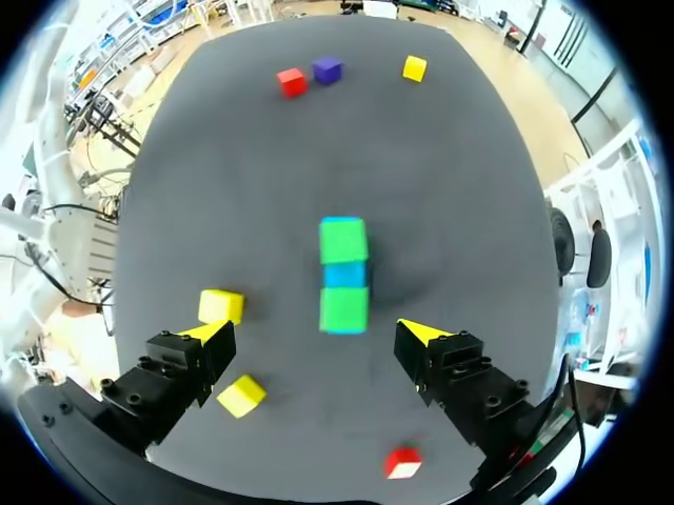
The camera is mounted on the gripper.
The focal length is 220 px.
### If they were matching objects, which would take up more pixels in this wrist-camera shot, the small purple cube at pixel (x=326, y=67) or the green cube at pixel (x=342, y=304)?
the green cube

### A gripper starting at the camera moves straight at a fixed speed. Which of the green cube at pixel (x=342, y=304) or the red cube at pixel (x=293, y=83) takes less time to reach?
the green cube

